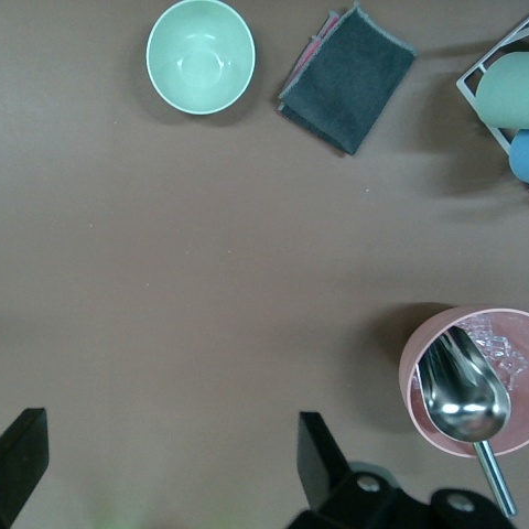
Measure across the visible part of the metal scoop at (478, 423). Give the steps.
True size ≈ 7.8 cm
Edges: (456, 440), (509, 402)
Size in the image = √((509 - 456)² + (440 - 402)²) = 65 px
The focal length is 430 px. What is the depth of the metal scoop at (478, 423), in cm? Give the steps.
Distance = focal length × true size / size in the image = 430 × 7.8 / 65 = 51.6 cm
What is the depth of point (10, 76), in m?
0.52
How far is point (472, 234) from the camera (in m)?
0.56
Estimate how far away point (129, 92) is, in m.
0.52
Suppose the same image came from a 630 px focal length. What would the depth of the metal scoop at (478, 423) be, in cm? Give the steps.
Distance = focal length × true size / size in the image = 630 × 7.8 / 65 = 75.6 cm
